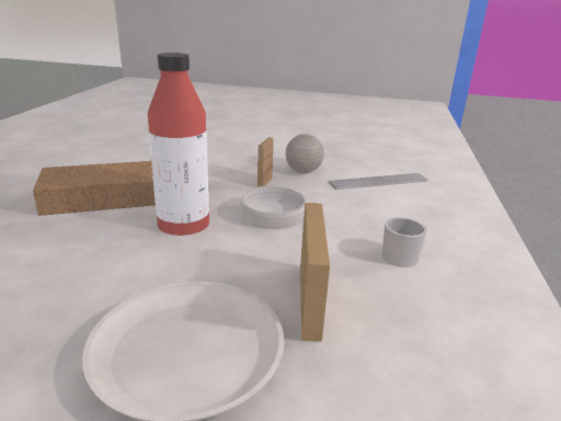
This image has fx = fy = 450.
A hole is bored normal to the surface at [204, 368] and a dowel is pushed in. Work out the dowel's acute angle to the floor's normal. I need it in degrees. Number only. 0
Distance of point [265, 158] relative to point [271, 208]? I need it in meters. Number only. 0.084
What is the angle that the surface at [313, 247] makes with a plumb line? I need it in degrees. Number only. 89
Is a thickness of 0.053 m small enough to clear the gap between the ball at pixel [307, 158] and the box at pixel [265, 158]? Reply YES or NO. NO.
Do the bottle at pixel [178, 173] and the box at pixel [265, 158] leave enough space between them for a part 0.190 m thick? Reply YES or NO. NO.
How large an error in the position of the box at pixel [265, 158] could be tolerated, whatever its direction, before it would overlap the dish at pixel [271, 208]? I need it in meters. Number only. 0.041
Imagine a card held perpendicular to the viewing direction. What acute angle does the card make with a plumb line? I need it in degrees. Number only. 26
